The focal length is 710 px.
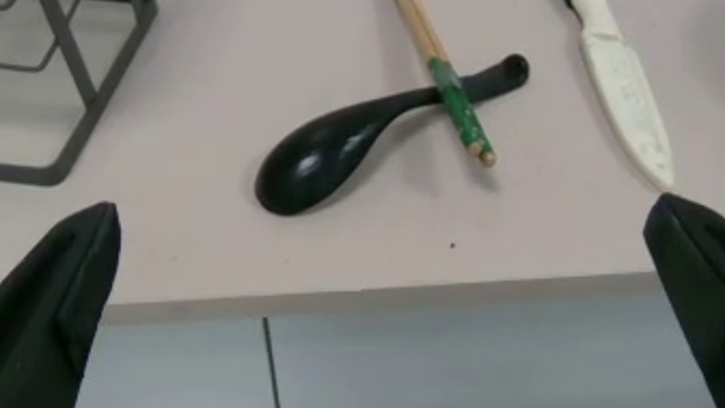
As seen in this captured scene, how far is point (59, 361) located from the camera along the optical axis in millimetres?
95

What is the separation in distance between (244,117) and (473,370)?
0.589 ft

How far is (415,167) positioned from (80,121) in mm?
161

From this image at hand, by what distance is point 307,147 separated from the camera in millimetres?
305

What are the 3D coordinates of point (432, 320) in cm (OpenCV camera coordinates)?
(3.2, 5.5, 32.7)

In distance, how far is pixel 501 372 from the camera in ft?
1.25

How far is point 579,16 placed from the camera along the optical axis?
0.42 m

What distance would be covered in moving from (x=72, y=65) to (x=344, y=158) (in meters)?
0.13

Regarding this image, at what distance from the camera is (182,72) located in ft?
1.23

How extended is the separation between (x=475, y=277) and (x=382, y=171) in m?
0.07

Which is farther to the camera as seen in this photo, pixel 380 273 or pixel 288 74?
pixel 288 74

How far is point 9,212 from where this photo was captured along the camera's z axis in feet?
1.00

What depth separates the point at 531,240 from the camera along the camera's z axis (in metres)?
0.30

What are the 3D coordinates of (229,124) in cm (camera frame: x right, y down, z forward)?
(-6.6, -3.9, 34.8)

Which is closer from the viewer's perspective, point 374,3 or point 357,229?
point 357,229

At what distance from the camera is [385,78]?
37.7cm

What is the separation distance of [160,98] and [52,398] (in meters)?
0.29

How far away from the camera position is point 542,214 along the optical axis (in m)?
0.31

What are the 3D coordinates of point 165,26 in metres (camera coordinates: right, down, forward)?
(-0.114, -0.100, 0.405)

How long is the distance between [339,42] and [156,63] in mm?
101
